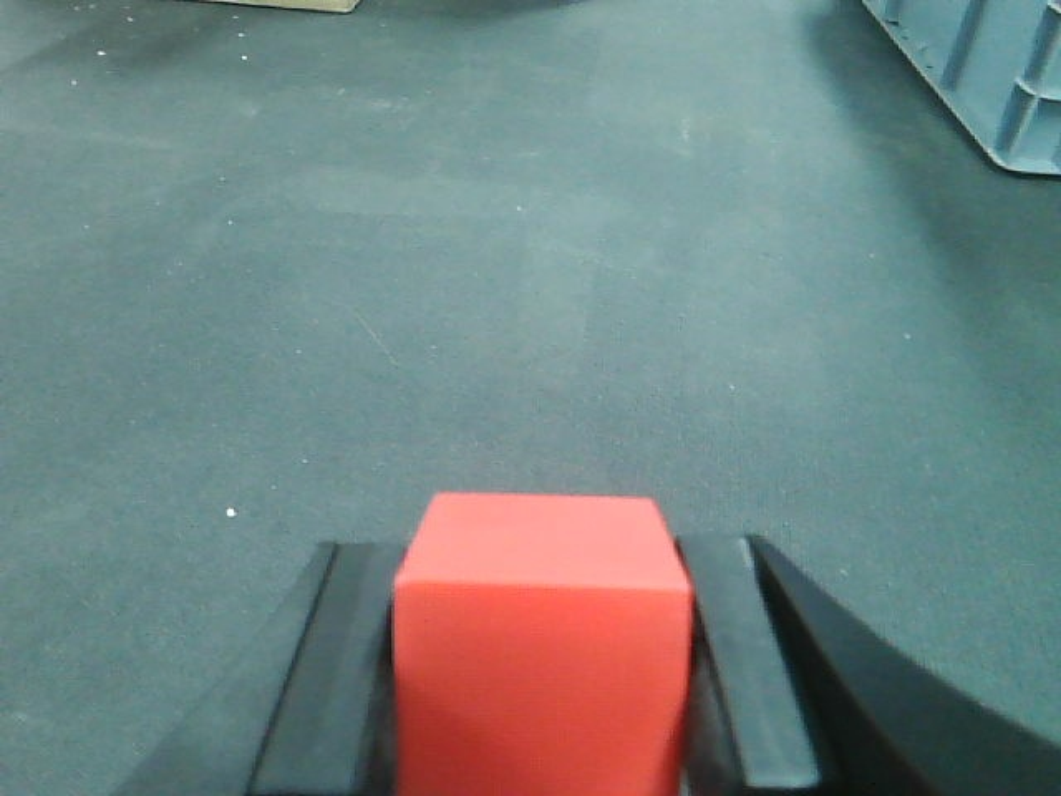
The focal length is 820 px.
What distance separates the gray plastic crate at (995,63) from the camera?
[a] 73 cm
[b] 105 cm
[a] 73 cm

